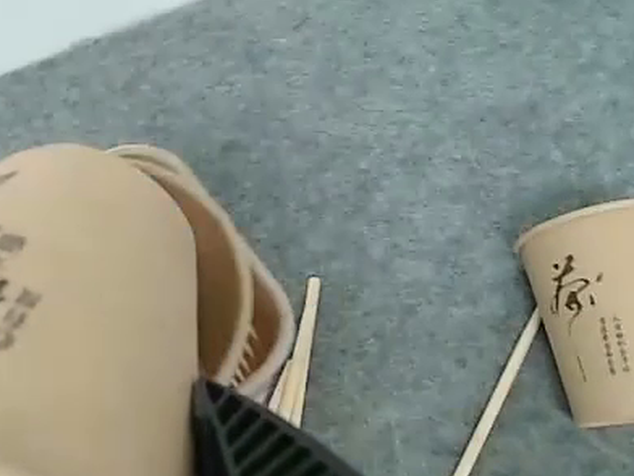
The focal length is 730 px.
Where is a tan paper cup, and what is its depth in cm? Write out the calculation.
Position in the image: (610, 267)
Edge pixels: (602, 204), (626, 422)
Span in pixels = √((626 - 602)² + (422 - 204)²) = 219 px
Physical span ≈ 9.4 cm
Distance = focal length × physical span / span in pixels = 730 × 9.4 / 219 = 31.3 cm
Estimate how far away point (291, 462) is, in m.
0.11
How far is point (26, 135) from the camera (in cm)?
41.3
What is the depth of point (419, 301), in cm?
36.8
